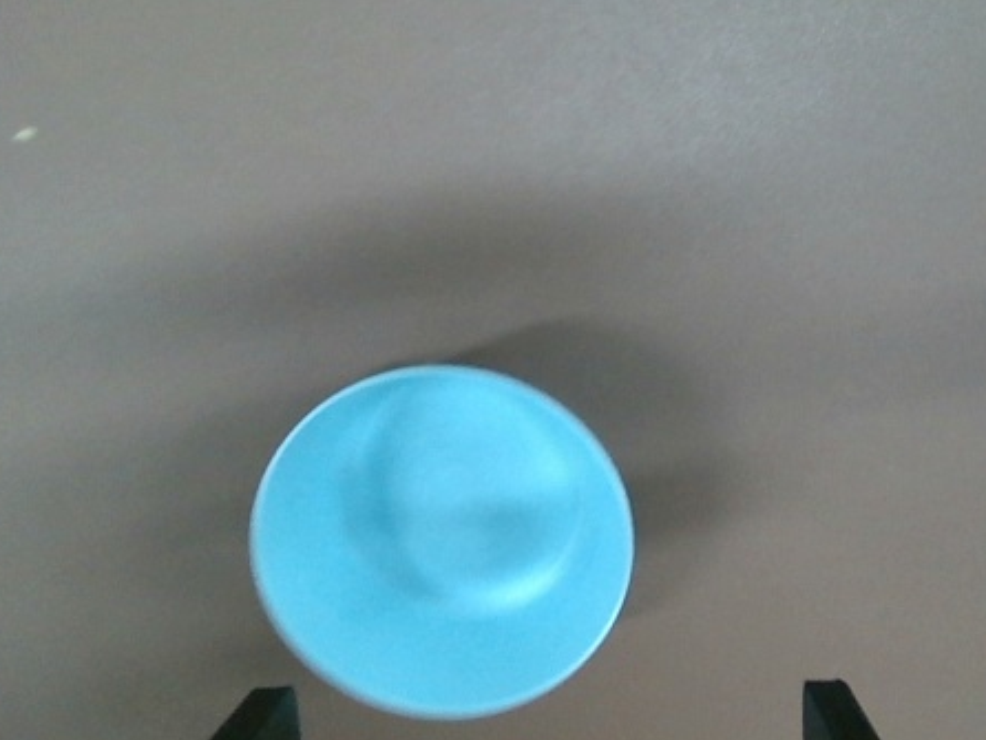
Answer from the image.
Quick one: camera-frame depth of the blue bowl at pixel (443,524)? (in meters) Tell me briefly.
0.318 meters from the camera.

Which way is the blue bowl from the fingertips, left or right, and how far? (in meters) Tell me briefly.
0.049 meters left, roughly.

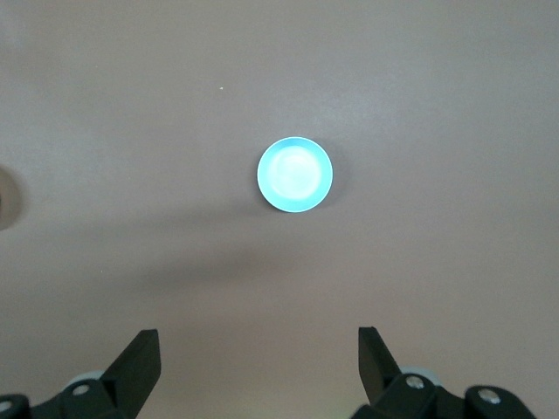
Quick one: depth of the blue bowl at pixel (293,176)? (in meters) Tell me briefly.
0.575 meters from the camera.

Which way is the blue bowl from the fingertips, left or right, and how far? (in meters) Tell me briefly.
0.035 meters right, roughly.

